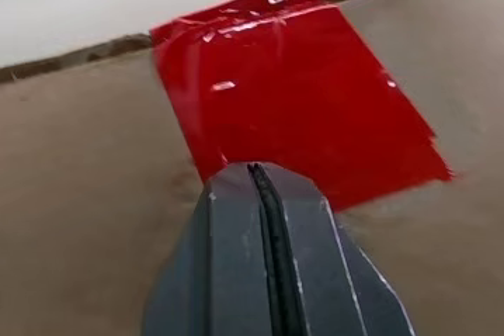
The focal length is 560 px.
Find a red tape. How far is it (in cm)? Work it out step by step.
Position in the image: (270, 79)
Edges: (188, 140), (387, 74)
Apparent span = √((387 - 188)² + (140 - 74)²) = 210 px
Real span ≈ 4.7 cm
Distance from the camera = focal length × real span / apparent span = 560 × 4.7 / 210 = 12.5 cm
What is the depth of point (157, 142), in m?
0.11
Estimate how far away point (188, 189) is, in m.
0.11
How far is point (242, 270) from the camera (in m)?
0.06
